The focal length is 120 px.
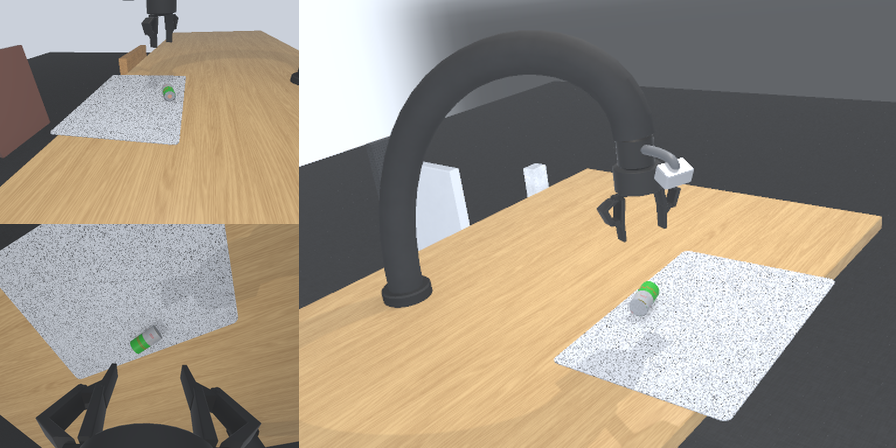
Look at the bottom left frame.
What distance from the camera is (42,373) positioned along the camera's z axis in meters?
0.320

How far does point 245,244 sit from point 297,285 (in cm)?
13.4

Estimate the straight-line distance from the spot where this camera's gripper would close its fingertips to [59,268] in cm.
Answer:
24.4

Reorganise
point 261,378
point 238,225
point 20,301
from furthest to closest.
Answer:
1. point 261,378
2. point 20,301
3. point 238,225

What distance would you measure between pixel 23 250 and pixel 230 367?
48.6 centimetres

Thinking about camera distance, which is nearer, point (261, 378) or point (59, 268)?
point (59, 268)

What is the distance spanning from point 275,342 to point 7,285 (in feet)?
1.865

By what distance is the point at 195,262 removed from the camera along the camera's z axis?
220 millimetres

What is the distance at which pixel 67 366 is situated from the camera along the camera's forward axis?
310 millimetres

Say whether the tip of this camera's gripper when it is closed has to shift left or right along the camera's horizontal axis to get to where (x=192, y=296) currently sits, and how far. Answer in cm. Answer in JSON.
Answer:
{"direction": "right", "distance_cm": 8.5}

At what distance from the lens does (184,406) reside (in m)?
0.369

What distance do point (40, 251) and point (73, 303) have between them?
0.095 metres

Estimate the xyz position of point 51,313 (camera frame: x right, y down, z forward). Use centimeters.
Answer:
(-20.1, -4.7, 25.6)

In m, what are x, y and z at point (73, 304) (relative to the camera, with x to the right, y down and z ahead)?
(-0.151, -0.064, 0.248)

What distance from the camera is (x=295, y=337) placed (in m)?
0.279

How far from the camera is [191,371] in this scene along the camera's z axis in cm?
31.7

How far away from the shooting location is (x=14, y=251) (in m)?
0.213

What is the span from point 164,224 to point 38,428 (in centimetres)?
65.5

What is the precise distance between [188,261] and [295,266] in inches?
7.56

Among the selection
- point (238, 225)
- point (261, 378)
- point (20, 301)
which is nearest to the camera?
point (238, 225)

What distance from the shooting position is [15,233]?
88.4 centimetres

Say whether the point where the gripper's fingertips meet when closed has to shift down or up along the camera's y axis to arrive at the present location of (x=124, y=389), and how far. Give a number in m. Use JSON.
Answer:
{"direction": "down", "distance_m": 0.109}

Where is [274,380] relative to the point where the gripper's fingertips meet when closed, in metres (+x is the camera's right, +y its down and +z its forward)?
(0.330, 0.080, 0.195)

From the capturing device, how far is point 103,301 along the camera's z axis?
24.6cm

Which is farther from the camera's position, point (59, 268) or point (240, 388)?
point (240, 388)

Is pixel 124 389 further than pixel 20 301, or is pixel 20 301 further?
pixel 124 389

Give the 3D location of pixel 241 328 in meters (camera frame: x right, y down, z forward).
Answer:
(0.200, -0.016, 0.271)
